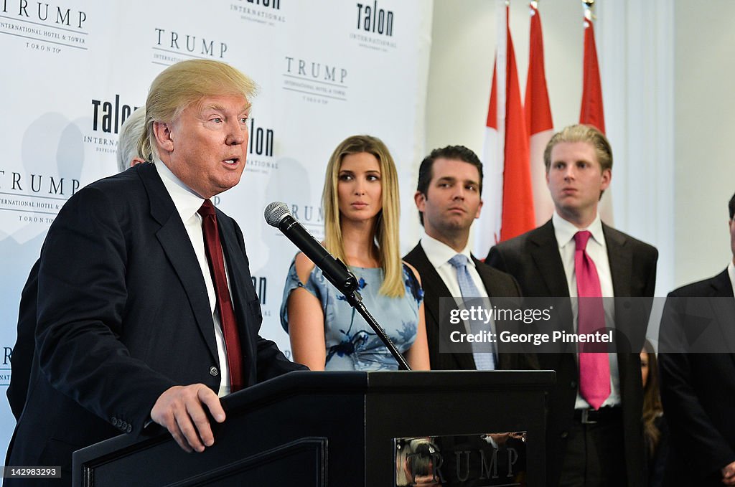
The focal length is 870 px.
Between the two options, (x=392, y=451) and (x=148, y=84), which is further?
(x=148, y=84)

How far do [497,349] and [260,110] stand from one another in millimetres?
1539

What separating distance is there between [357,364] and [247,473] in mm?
1705

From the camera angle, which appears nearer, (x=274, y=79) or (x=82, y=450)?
(x=82, y=450)

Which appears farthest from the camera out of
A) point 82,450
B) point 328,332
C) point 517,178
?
point 517,178

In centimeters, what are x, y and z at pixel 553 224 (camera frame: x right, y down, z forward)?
(88, -9, 410)

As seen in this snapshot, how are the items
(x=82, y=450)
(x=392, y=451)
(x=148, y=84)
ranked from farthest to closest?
(x=148, y=84), (x=82, y=450), (x=392, y=451)

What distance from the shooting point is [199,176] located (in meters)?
2.00

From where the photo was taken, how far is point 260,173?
3.98 m

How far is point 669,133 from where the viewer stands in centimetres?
599

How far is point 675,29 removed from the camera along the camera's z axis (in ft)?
20.0

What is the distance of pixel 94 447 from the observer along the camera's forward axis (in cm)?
150

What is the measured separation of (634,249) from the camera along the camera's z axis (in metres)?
4.09

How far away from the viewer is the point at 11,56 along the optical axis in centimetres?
325

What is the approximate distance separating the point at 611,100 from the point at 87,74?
149 inches

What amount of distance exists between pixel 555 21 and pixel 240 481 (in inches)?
200

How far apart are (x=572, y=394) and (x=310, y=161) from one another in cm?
160

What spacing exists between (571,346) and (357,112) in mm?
1550

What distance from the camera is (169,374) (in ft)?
5.78

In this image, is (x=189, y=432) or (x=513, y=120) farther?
(x=513, y=120)

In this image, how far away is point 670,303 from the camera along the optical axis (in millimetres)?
3986

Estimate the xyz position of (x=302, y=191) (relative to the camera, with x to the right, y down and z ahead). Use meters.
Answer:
(-0.30, -0.24, 4.09)

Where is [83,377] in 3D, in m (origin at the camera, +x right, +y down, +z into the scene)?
(-0.49, 0.23, 1.51)
